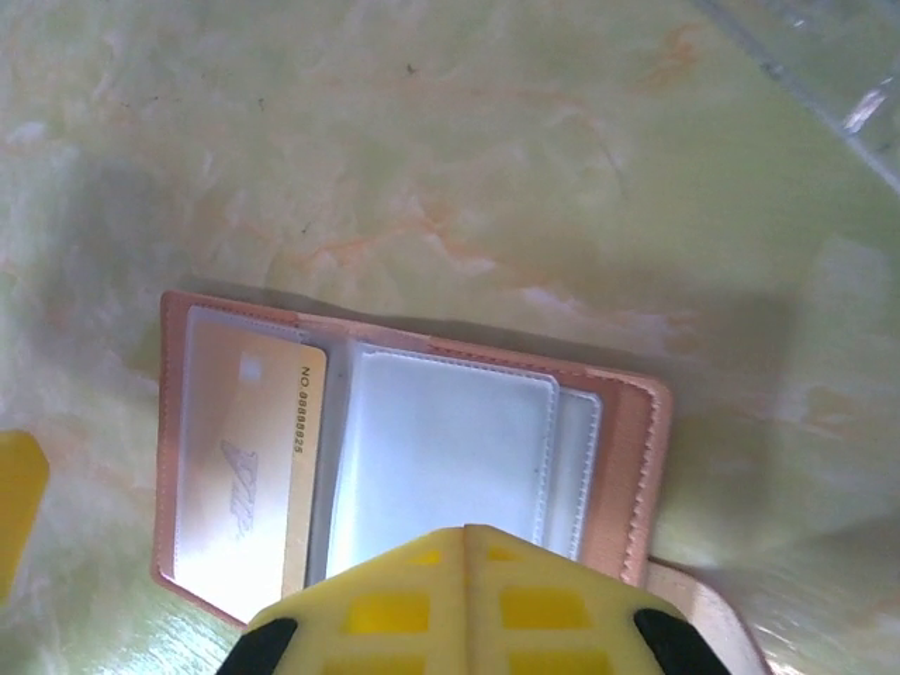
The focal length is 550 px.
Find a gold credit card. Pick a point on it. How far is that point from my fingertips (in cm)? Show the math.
Where the fingertips would meet: at (464, 552), depth ≈ 9.3 cm
Gold credit card: at (260, 471), depth ≈ 17.0 cm
Forward = object depth - fingertip depth = 17.0 - 9.3 = 7.7 cm
Right of the fingertips ≈ -6.2 cm
Down from the fingertips ≈ 0.5 cm
Straight-line distance = sqrt(forward^2 + right^2 + down^2) = sqrt(7.7^2 + (-6.2)^2 + 0.5^2) = 9.9 cm
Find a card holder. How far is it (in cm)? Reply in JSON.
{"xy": [618, 463], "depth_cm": 12.4}
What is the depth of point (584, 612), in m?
0.066
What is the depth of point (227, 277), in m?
0.177
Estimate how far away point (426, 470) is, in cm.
14.5
